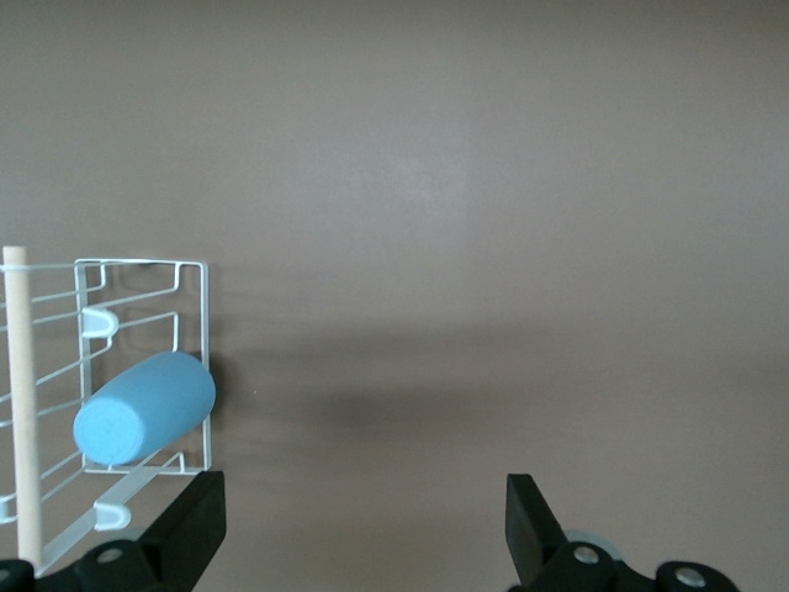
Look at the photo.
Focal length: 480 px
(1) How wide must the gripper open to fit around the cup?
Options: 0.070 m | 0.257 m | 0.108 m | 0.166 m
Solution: 0.070 m
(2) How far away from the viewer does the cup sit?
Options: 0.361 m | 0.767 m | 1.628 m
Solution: 0.361 m
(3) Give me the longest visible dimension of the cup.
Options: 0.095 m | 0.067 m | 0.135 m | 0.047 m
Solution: 0.135 m
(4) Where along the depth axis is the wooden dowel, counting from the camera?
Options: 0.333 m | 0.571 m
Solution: 0.333 m
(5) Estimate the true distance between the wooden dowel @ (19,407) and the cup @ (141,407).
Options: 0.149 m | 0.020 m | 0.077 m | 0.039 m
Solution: 0.077 m
